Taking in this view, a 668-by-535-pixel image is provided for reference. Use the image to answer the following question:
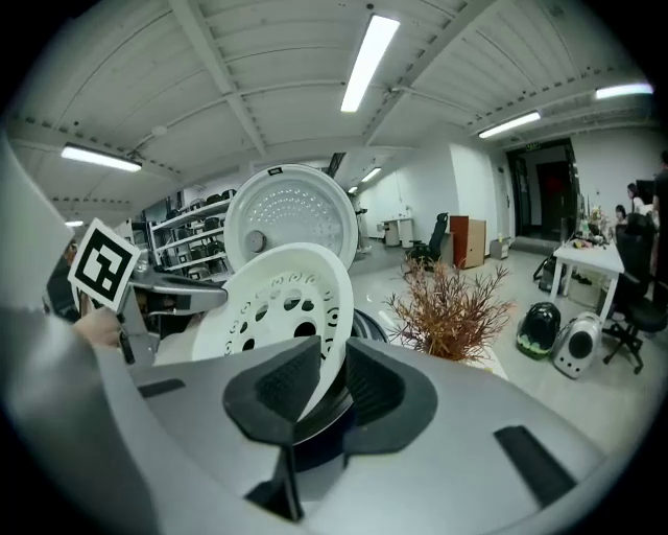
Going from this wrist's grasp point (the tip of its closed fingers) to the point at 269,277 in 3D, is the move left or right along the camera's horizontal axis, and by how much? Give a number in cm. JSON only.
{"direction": "left", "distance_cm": 7.1}

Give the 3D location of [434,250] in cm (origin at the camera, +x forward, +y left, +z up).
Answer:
(234.7, -168.3, 18.2)

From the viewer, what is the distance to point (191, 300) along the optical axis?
14.3 centimetres

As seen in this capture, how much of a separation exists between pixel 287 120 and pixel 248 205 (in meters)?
2.638

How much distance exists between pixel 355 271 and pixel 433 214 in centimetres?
204.5

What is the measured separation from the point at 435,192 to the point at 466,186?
60.7 cm

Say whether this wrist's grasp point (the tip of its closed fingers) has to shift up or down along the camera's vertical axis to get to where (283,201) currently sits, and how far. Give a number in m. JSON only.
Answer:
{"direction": "up", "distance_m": 0.168}

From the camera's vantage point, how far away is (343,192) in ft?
0.879

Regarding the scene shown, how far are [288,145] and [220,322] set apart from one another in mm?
3360

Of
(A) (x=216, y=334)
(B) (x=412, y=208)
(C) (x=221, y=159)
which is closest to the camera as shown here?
(A) (x=216, y=334)

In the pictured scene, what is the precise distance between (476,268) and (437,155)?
223.6cm

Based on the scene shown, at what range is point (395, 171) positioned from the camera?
371.6cm

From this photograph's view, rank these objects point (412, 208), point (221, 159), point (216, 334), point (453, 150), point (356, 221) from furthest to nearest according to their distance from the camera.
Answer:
point (412, 208) > point (221, 159) > point (453, 150) > point (356, 221) > point (216, 334)

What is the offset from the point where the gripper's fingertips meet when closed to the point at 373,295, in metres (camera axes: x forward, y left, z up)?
(2.261, -0.625, -0.473)

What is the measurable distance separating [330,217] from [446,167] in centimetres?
329.5

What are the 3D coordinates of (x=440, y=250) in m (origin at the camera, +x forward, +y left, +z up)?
(2.459, -1.899, 0.193)

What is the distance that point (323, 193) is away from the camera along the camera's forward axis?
0.906ft

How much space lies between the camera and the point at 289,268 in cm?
17.2

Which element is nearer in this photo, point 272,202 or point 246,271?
point 246,271

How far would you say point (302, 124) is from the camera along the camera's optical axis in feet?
6.781

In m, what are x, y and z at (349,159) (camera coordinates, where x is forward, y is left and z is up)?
(3.817, -0.429, 2.755)

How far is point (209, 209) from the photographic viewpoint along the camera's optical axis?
221.6 cm

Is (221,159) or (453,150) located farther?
(221,159)

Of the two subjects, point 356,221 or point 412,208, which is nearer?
point 356,221

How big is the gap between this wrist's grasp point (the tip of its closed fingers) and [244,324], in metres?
0.149

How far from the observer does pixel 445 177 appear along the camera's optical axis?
2353 mm

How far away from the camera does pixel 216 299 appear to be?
0.175 meters
